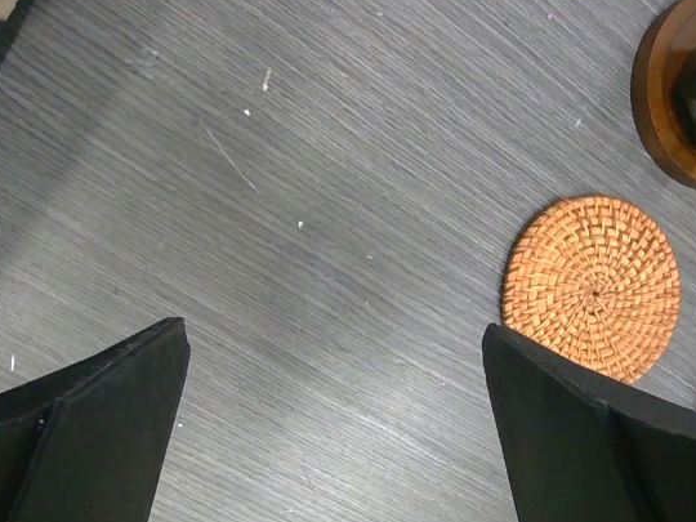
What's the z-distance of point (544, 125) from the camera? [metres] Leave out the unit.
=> 0.262
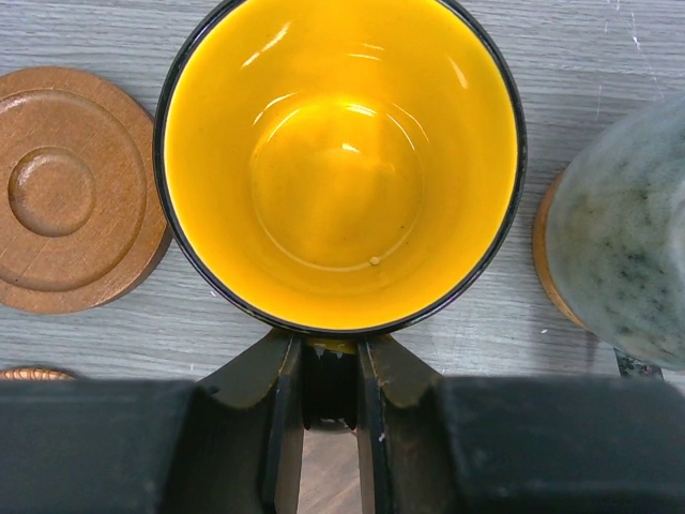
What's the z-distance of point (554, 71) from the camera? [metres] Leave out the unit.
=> 0.190
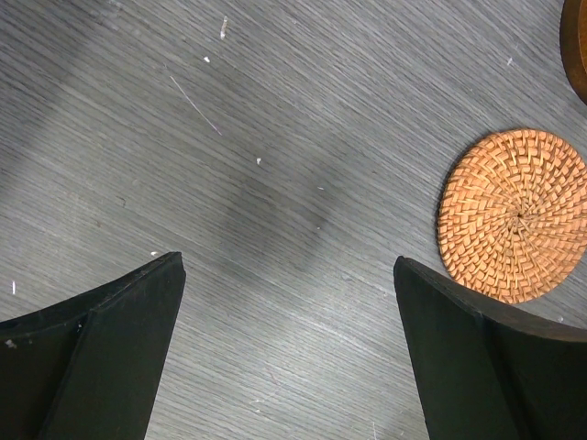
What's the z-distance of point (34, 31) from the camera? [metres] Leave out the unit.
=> 0.163
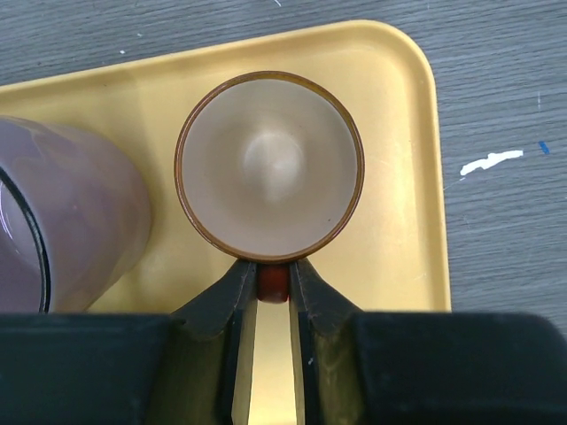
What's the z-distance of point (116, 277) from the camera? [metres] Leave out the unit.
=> 0.154
